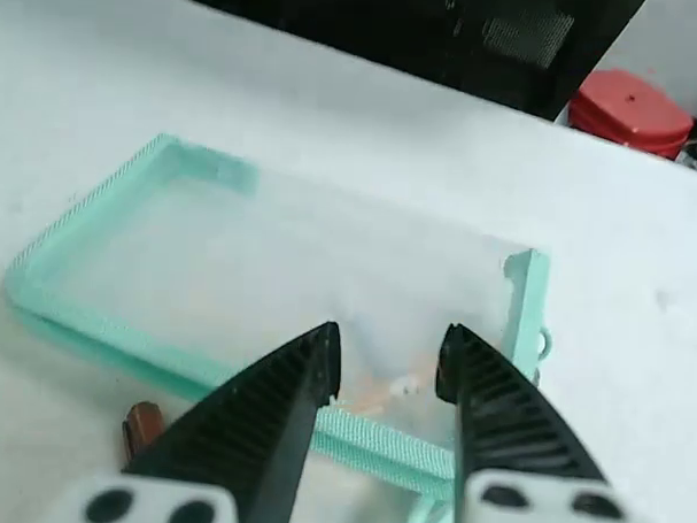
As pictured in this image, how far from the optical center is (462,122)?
1.377 ft

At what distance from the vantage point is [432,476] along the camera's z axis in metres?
0.21

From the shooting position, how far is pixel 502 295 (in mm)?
310

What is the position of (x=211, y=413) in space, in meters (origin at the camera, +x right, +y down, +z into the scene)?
(-0.026, 0.029, 0.099)

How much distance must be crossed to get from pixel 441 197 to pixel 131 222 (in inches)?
7.73

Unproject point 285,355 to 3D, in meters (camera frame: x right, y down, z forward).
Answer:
(-0.015, 0.022, 0.120)

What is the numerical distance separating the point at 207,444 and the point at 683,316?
0.34 m

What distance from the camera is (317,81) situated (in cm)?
41.7

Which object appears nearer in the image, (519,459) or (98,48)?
(519,459)

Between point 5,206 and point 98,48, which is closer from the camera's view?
point 5,206

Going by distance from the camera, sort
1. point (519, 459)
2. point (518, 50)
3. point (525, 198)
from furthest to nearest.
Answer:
1. point (518, 50)
2. point (525, 198)
3. point (519, 459)

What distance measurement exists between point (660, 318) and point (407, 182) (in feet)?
0.61

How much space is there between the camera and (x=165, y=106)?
35.4cm

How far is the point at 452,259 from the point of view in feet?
1.05

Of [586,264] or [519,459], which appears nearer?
[519,459]

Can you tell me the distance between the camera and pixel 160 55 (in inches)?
15.37

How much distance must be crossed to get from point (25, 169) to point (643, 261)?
15.50 inches

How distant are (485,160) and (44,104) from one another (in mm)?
302

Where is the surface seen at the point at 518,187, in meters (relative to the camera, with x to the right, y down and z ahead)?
(0.126, -0.054, 0.379)

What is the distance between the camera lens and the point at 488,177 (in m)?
0.38

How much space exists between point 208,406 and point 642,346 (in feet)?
0.94

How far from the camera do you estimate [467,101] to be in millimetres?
443

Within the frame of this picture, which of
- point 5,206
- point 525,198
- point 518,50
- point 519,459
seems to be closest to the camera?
point 519,459
